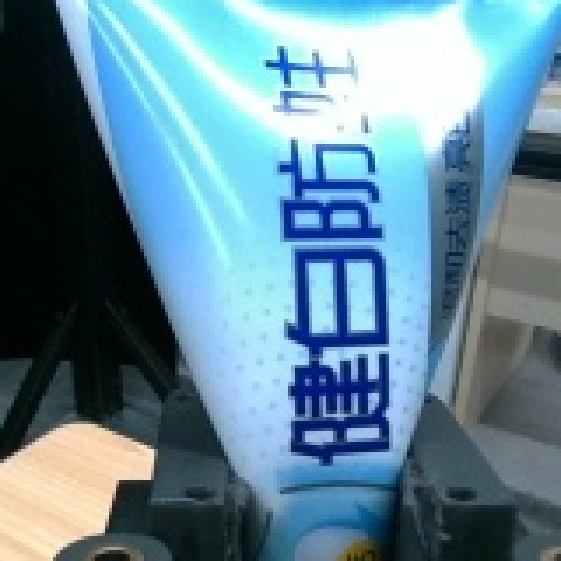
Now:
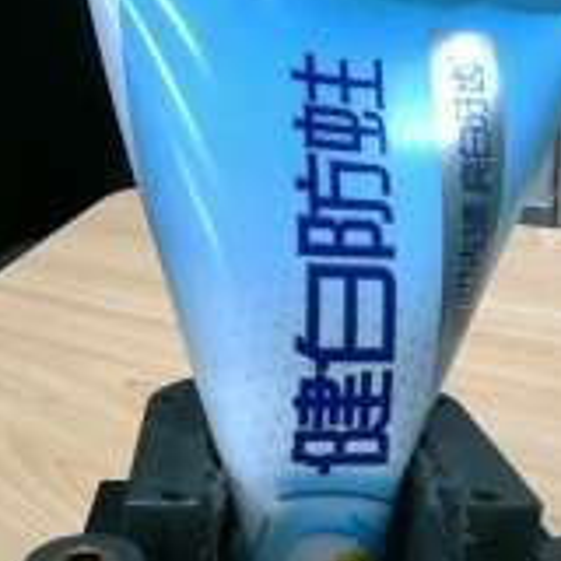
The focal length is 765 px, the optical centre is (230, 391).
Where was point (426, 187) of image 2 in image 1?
moved
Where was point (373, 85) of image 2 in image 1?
moved
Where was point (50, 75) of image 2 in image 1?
[17, 214]
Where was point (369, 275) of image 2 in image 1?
moved
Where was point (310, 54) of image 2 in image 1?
moved
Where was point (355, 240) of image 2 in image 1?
moved
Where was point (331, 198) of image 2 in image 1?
moved
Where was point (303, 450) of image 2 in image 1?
moved
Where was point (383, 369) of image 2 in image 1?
moved
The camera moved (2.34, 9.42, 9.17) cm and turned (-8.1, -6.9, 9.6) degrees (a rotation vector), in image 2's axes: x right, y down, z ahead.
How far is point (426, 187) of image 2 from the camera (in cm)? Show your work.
In image 1: it moved, so can't triangulate
Depth ≈ 7.5 cm
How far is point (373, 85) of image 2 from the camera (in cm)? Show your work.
In image 1: it moved, so can't triangulate
Depth ≈ 7.4 cm
